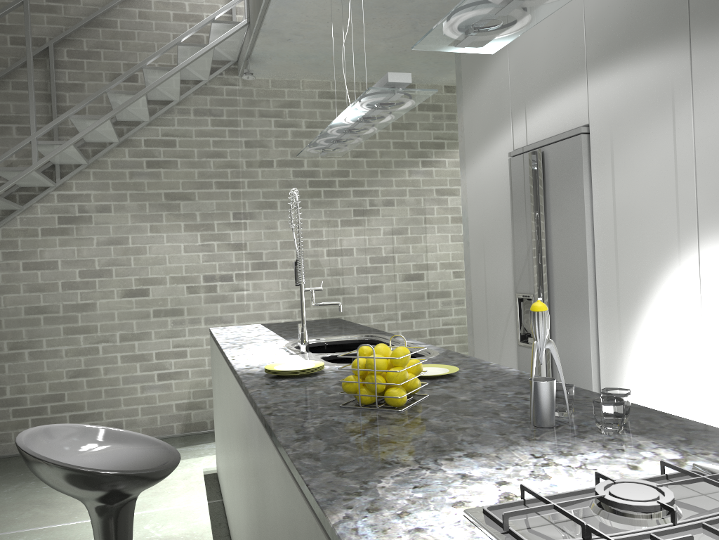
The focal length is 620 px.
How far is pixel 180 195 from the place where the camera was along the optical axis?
5.19 m

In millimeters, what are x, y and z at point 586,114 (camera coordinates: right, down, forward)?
(1189, -810, 3259)

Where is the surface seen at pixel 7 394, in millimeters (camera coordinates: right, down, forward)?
(-2722, 963, 4813)

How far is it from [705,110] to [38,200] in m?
4.53

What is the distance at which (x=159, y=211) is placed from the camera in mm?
5138

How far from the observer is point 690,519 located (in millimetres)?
860

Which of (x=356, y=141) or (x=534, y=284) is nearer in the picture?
(x=356, y=141)

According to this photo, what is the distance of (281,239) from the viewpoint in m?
5.42

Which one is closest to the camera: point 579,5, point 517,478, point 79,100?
point 517,478

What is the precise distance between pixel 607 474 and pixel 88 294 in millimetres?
4685

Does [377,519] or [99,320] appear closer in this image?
[377,519]

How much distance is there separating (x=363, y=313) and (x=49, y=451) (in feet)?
12.8

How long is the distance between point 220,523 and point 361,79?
152 inches

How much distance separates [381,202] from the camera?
569 centimetres

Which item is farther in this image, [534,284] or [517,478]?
[534,284]

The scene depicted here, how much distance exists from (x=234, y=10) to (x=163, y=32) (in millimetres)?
610

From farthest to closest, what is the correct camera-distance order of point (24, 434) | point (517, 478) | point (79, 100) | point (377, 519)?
point (79, 100) → point (24, 434) → point (517, 478) → point (377, 519)

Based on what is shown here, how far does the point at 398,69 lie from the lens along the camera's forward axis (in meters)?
5.35

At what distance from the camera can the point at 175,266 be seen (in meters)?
5.17

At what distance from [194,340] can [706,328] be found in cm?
387

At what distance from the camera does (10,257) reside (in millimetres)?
4823

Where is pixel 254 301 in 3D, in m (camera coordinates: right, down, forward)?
(-0.90, 0.27, 5.36)

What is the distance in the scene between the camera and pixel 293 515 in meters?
1.27
